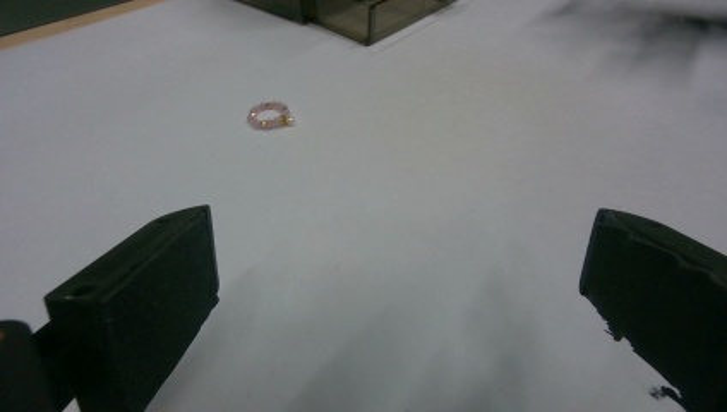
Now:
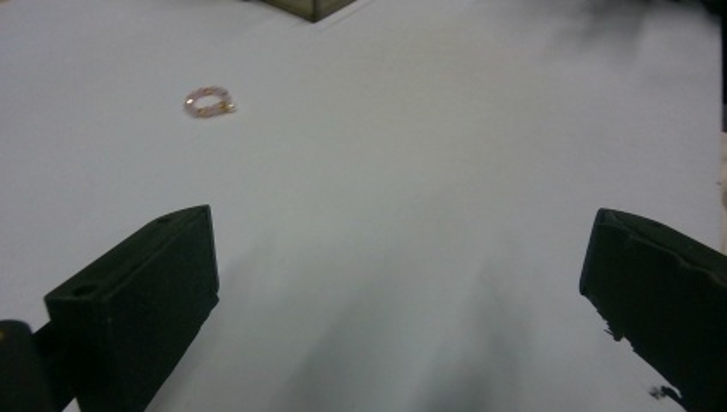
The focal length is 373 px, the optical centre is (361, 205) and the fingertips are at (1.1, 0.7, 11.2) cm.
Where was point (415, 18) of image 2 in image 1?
[466, 43]
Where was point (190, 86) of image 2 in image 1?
[253, 100]
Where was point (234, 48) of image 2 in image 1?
[293, 68]
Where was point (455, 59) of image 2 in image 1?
[505, 82]
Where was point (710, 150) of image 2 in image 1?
out of view
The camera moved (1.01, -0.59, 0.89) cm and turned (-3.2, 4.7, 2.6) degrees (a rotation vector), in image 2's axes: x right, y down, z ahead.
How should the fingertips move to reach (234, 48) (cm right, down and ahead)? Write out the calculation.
In image 1: (293, 68)
Lens distortion: small
Without the rotation = (293, 68) rotated by (3.2, -4.7, -2.6) degrees = (252, 45)
Shift in x = 252 - 234 = 18 px
Pixels from centre = 252 - 361 = -109 px
Depth = (focal length · move right - pixels from centre · move ahead) / shift = (373 · 1.01 - (-109) · 0.89) / 18 = (376.73 - (-97.01)) / 18 = 473.74 / 18 = 26.3 cm
Right of the camera = (x - centre x) · depth / focal length = (234 - 361) · 26.3 / 373 = -9.0 cm
Down from the camera = (y - centre y) · depth / focal length = (48 - 205) · 26.3 / 373 = -11.1 cm
From the fingertips = (right, down, depth) - fingertips = (-9.0, -11.1, 26.3) - (1.1, 0.7, 11.2) = (-10.1, -11.8, 15.1) cm
Between the fingers? no
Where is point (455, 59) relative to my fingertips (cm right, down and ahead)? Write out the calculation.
In image 1: (505, 82)
Lens distortion: small, but there's too little parallax to triangulate reliably
Depth ≈ 25.7 cm
Right of the camera = (x - centre x) · depth / focal length = (455 - 361) · 25.7 / 373 = 6.5 cm
Down from the camera = (y - centre y) · depth / focal length = (59 - 205) · 25.7 / 373 = -10.1 cm
From the fingertips = (right, down, depth) - fingertips = (6.5, -10.1, 25.7) - (1.1, 0.7, 11.2) = (5.4, -10.8, 14.5) cm
Between the fingers? no
